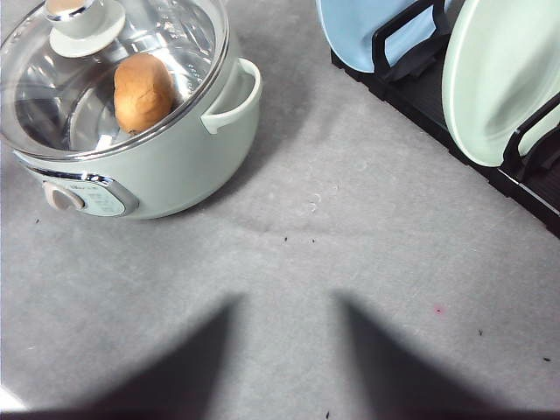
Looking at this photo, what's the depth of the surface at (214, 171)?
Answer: 39.6 cm.
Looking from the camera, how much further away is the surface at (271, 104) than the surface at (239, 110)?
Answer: 15.7 cm.
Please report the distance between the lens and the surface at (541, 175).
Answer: 39.2 cm.
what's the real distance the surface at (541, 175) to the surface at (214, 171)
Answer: 32.3 cm.
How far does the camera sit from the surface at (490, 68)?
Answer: 35.5 cm.
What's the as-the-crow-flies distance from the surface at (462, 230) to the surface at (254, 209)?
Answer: 21.3 cm.
